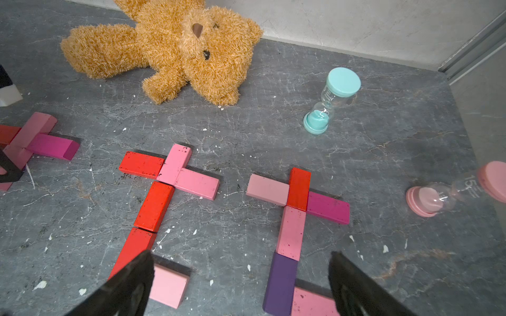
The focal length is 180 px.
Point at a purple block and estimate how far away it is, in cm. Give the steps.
Location: (281, 284)
Endpoints: (267, 282), (294, 287)
Apparent size = sqrt((294 - 267)^2 + (287 - 282)^2) = 27 px
Actual size ≈ 3.3 cm
Depth = focal length * actual size / apparent size = 180 * 3.3 / 27 = 22.0 cm
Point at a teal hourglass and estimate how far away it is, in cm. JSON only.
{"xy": [328, 100], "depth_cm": 26.1}
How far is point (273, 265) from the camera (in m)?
0.225
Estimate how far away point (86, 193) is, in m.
0.261
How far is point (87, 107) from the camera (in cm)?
32.0
